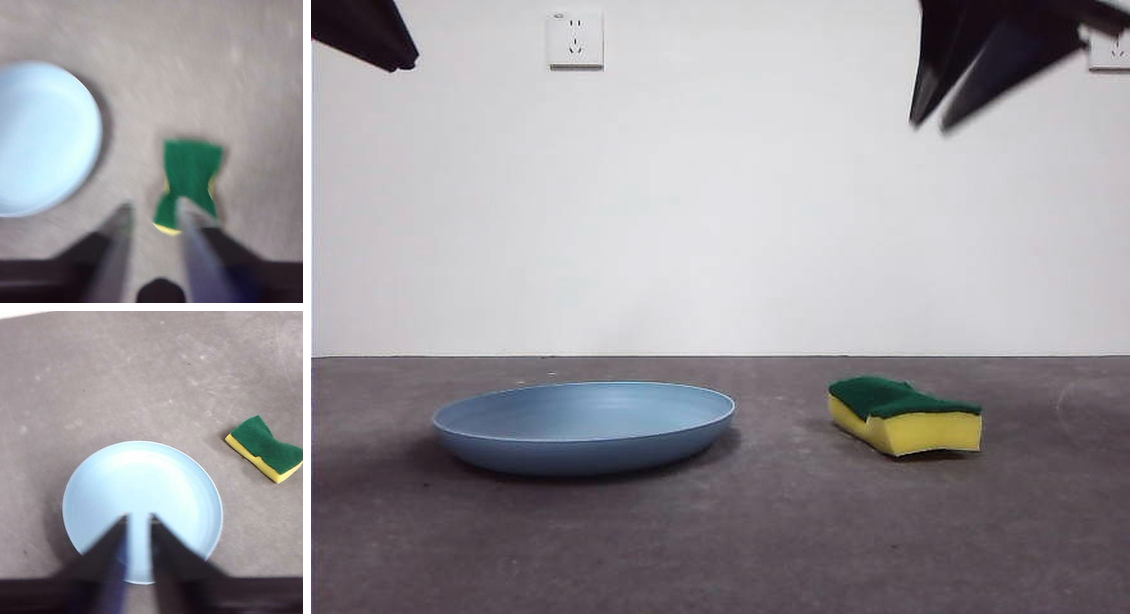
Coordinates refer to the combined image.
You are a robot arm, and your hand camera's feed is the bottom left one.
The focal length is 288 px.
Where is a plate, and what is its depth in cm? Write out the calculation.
Pixel: (142, 502)
Endpoints: (71, 541), (210, 478)
Size in pixels = sqrt((210 - 71)^2 + (541 - 478)^2) = 153 px
Physical size: about 20.0 cm
Depth = focal length * physical size / size in pixels = 288 * 20.0 / 153 = 37.6 cm
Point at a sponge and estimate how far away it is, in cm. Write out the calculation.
Pixel: (267, 448)
Endpoints: (237, 426), (296, 470)
Size in pixels = sqrt((296 - 237)^2 + (470 - 426)^2) = 74 px
Physical size: about 10.4 cm
Depth = focal length * physical size / size in pixels = 288 * 10.4 / 74 = 40.5 cm
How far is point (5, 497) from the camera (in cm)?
38.2
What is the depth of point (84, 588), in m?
0.065
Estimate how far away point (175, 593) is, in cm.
8.2
